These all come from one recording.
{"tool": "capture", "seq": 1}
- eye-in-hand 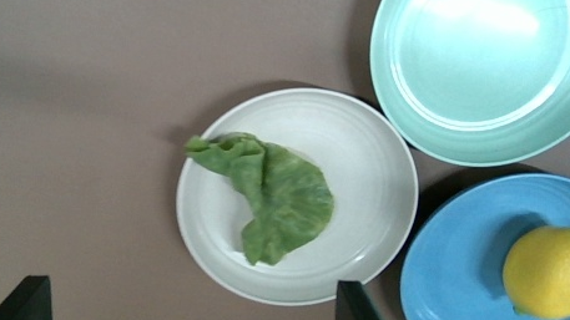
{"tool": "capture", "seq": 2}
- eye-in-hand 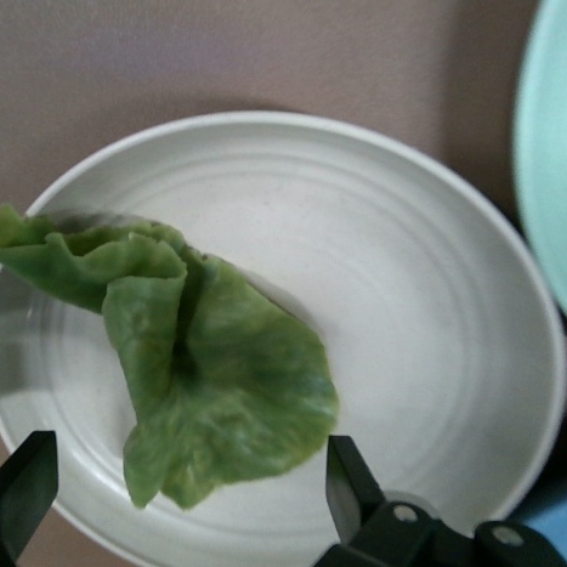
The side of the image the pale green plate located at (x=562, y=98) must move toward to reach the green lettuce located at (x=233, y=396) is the left.
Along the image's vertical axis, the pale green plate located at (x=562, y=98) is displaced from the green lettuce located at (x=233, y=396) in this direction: up.
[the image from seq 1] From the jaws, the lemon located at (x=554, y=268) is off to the right as seen in the photo.
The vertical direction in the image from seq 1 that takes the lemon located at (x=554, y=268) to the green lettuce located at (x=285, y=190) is up.
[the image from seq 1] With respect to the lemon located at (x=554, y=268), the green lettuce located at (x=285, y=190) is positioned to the left in the frame.
